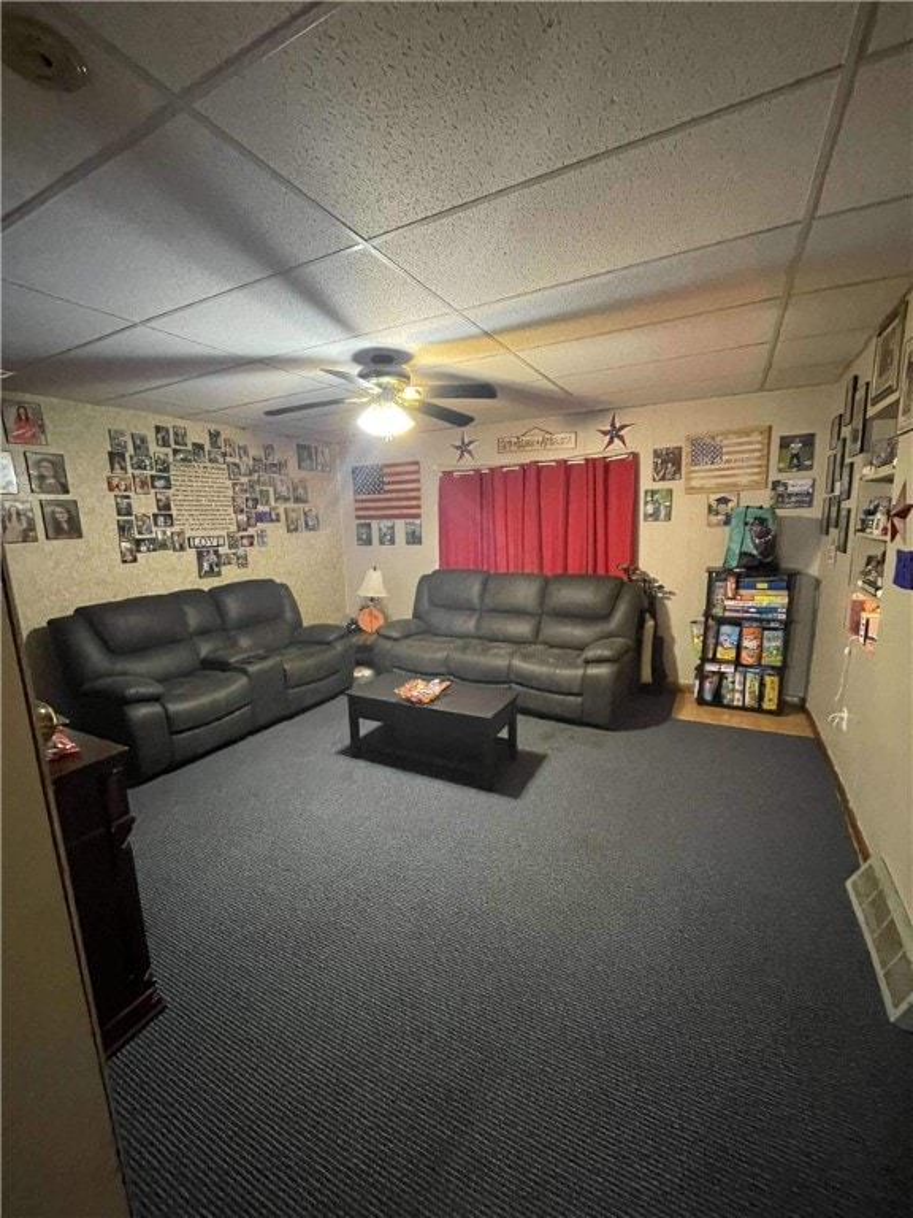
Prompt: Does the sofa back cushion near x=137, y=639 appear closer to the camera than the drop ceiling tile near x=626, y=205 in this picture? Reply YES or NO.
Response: NO.

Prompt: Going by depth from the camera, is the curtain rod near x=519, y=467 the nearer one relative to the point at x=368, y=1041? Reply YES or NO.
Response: NO.

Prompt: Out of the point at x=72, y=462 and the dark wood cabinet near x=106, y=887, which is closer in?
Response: The dark wood cabinet near x=106, y=887.

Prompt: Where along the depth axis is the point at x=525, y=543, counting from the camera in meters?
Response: 3.97 metres.

